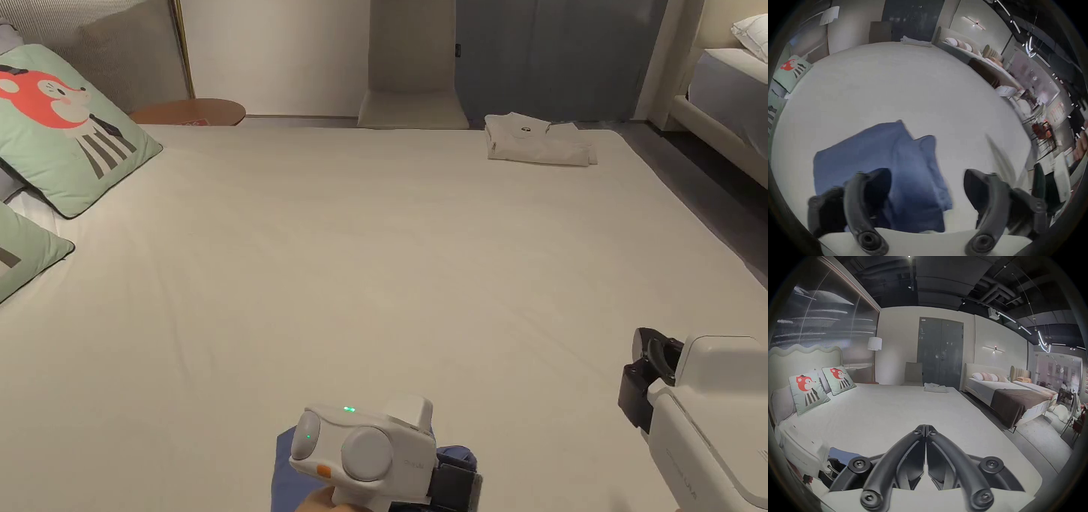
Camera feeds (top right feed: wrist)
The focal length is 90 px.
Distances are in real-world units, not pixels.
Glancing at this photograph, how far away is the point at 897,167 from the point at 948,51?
2.618 m

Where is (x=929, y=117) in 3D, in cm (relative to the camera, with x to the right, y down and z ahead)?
(0.4, -2.5, 23.4)

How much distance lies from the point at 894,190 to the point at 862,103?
220mm

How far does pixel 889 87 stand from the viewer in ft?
0.859

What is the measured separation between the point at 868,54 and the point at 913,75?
1.448ft

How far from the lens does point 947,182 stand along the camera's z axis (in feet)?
0.532

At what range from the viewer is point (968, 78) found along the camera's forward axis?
46.8 centimetres

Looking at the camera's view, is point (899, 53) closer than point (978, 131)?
No

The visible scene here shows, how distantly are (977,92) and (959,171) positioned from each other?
1.246 feet

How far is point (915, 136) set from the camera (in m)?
0.197

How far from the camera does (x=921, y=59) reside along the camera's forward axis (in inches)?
18.22

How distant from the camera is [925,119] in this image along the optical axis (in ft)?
0.745

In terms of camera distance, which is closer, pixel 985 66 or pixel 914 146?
pixel 914 146

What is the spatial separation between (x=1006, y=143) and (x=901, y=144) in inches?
13.93

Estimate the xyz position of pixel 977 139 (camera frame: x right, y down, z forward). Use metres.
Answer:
(0.136, 0.032, 0.238)

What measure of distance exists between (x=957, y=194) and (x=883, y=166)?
152mm

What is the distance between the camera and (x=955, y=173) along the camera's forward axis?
0.573ft

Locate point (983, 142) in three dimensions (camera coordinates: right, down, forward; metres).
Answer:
(0.158, 0.040, 0.240)

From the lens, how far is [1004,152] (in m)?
0.244

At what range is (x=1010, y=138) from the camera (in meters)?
0.295

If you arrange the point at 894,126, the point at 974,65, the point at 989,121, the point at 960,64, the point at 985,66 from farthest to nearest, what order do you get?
the point at 974,65 > the point at 985,66 > the point at 960,64 > the point at 989,121 > the point at 894,126

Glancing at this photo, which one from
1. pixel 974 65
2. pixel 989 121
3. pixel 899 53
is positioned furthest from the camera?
pixel 974 65

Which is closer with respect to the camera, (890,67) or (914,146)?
(914,146)
